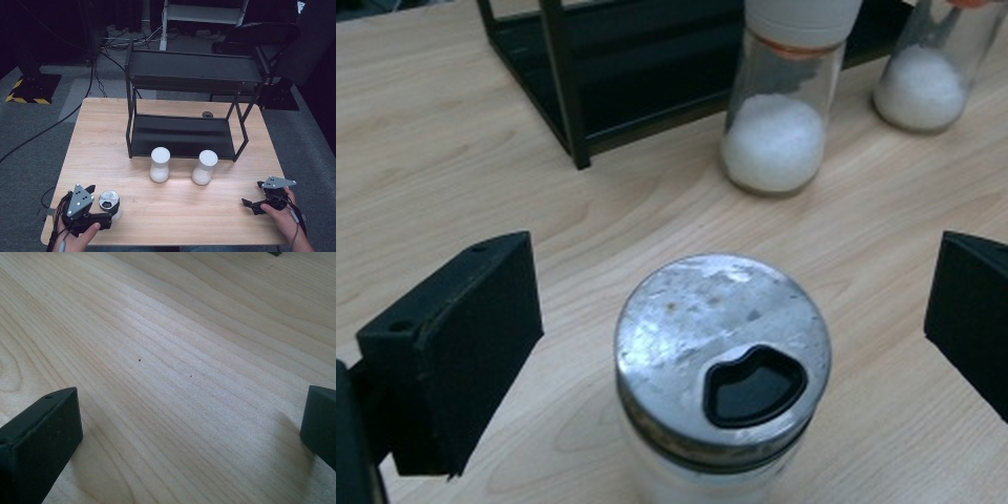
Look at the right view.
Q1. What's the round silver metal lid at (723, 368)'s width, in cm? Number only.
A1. 4.9

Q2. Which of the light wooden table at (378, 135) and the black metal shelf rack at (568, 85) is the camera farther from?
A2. light wooden table

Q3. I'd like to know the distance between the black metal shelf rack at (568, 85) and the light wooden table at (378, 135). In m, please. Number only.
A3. 0.163

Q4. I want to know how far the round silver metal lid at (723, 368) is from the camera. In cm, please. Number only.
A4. 10.2

